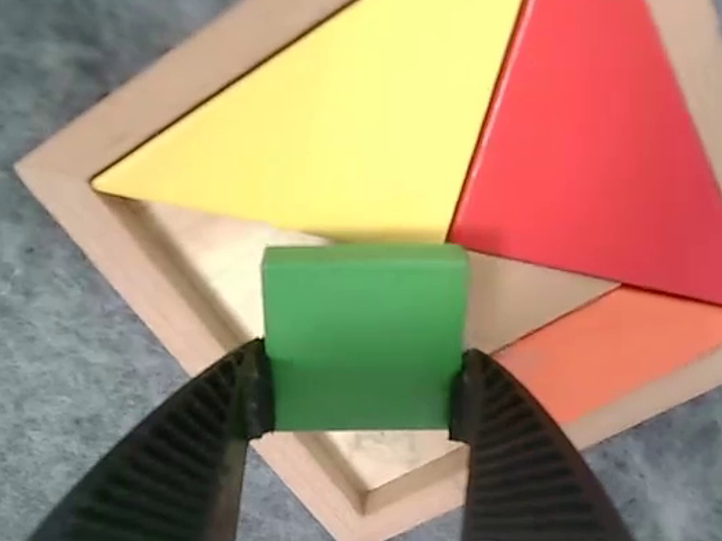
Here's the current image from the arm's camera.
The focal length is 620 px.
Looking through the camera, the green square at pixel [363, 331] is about 11.3 centimeters away.
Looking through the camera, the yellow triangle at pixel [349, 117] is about 11.2 centimeters away.
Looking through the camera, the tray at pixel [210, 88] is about 10.9 centimeters away.
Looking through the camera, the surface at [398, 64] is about 10.9 centimeters away.
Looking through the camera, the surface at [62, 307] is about 13.5 centimeters away.
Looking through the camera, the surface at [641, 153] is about 11.8 centimeters away.
